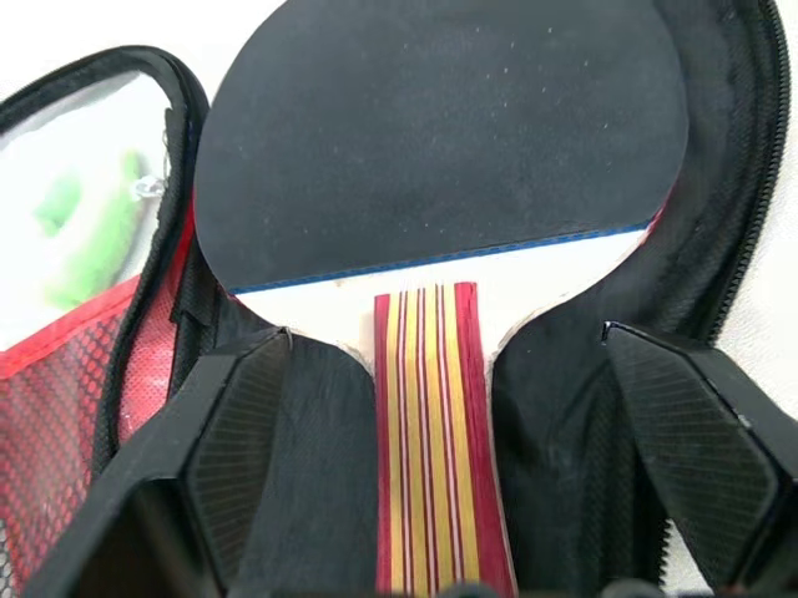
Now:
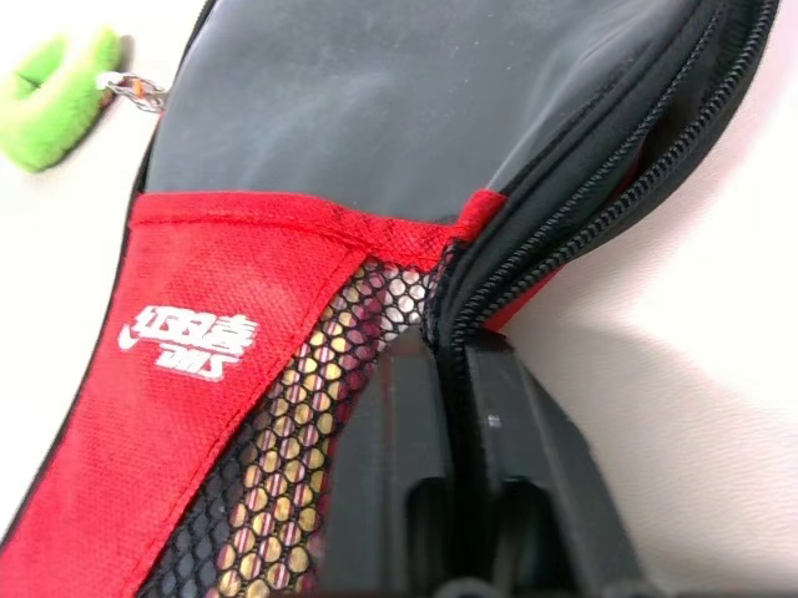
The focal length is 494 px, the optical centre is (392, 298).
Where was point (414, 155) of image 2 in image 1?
[631, 126]
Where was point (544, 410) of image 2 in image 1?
on the gripper
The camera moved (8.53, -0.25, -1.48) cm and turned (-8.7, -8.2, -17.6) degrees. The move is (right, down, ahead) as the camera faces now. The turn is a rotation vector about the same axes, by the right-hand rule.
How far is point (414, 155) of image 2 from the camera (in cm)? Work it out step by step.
Same point in image 1: (631, 126)
Lens distortion: small
With the camera's turn undone = (631, 126) rotated by (8.7, 8.2, 17.6) degrees = (804, 124)
Shift in x = 804 - 414 = 390 px
Pixels from centre = 804 - 392 = 412 px
Depth = (focal length * move right - pixels from centre * move ahead) / shift = (494 * 8.53 - 412 * (-1.48)) / 390 = (4213.82 - (-609.76)) / 390 = 4823.58 / 390 = 12.4 cm
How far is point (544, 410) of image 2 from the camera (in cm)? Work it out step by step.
Same point in image 1: it moves with the camera, so can't triangulate
Estimated depth ~ 6.9 cm
